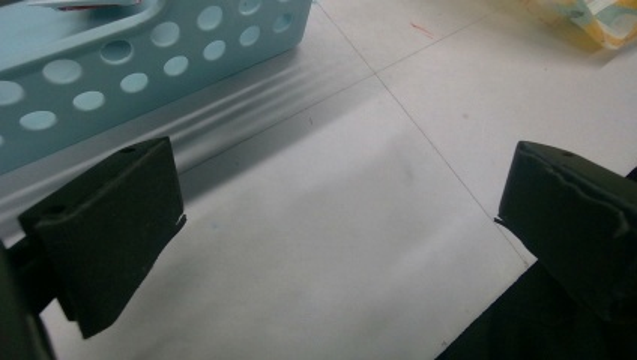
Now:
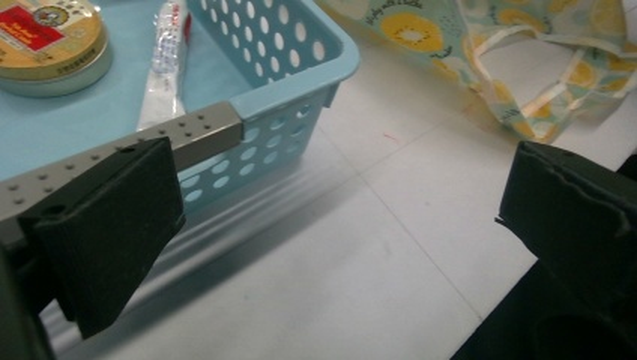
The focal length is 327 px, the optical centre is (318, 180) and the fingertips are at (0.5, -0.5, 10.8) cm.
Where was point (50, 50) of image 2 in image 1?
out of view
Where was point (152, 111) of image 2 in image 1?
out of view
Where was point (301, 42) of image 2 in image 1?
out of view
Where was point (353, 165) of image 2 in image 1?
[368, 62]
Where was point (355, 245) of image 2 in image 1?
[365, 164]
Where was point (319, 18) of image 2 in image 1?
out of view
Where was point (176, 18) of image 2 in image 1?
out of view
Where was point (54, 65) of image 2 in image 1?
out of view
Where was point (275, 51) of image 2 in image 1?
out of view
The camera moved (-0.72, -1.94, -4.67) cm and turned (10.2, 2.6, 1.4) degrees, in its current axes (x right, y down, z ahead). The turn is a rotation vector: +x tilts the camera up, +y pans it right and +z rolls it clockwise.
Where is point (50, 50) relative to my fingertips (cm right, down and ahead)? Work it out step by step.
Match in image 1: out of view, so can't triangulate
Estimated depth ~ 17.9 cm
Right of the camera ~ -14.8 cm
Down from the camera ~ -7.2 cm
From the fingertips = (right, down, depth) - fingertips = (-14.8, -7.2, 17.9) - (0.5, -0.5, 10.8) = (-15.3, -6.7, 7.1) cm
Between the fingers? no
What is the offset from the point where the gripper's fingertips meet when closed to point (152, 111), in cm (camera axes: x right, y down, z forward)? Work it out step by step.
Match in image 1: out of view, so can't triangulate
Estimated depth ~ 18.0 cm
Right of the camera = (x - centre x) * depth / focal length = (152 - 318) * 18.0 / 327 = -9.1 cm
Down from the camera = (y - centre y) * depth / focal length = (111 - 180) * 18.0 / 327 = -3.8 cm
From the fingertips = (right, down, depth) - fingertips = (-9.1, -3.8, 18.0) - (0.5, -0.5, 10.8) = (-9.6, -3.3, 7.2) cm
Between the fingers? no
